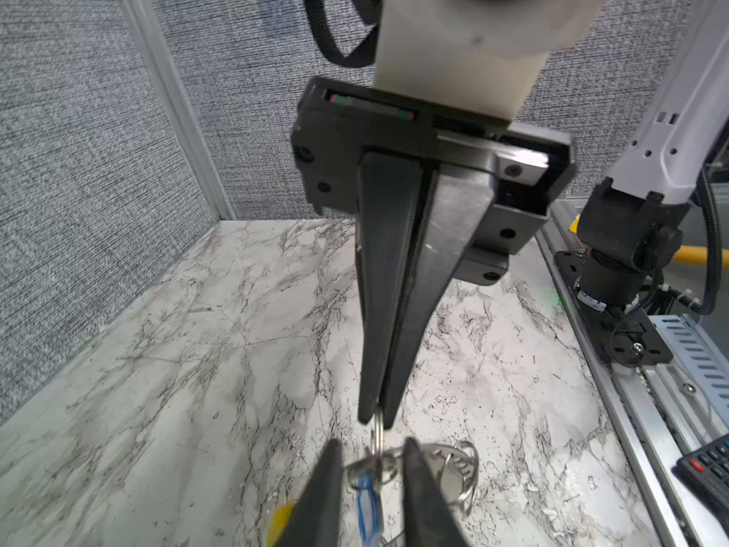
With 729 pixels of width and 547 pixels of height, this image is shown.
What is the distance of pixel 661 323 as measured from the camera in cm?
37.2

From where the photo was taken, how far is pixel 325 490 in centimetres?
6.9

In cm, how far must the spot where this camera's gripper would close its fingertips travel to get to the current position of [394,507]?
22.3

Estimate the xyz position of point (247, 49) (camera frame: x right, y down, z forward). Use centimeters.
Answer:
(-22.6, -40.5, 60.5)

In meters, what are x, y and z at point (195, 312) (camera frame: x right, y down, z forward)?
(-0.278, 0.061, 0.506)

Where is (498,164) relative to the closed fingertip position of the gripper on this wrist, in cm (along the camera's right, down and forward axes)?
(4.7, -8.9, 1.5)

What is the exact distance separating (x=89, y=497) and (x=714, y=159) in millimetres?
724

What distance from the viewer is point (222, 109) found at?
26.78 inches

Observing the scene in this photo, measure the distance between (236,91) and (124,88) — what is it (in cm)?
19.6

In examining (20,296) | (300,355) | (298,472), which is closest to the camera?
(298,472)

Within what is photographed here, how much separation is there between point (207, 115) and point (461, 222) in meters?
0.772

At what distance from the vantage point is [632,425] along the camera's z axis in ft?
0.981

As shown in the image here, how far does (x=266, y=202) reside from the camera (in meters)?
0.791

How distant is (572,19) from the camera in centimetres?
6.1

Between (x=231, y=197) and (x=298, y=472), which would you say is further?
(x=231, y=197)

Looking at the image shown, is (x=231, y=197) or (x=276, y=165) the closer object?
(x=276, y=165)

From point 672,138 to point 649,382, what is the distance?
23.1 cm

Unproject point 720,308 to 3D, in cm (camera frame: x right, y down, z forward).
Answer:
(45.0, 4.2, 37.7)

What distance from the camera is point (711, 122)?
26.9cm

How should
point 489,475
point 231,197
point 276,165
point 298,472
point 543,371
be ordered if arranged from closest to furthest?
point 489,475
point 298,472
point 543,371
point 276,165
point 231,197

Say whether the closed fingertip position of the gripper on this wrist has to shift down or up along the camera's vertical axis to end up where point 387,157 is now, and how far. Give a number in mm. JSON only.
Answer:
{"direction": "up", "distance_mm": 89}

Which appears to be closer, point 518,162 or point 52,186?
point 518,162

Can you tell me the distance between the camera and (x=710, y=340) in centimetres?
34.5

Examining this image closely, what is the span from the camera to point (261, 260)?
23.79 inches

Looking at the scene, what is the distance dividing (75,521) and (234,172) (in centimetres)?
65.2

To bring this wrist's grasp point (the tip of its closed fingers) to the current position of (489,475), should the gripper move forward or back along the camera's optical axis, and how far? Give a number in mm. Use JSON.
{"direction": "forward", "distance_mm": 181}

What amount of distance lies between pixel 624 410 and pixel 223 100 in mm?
825
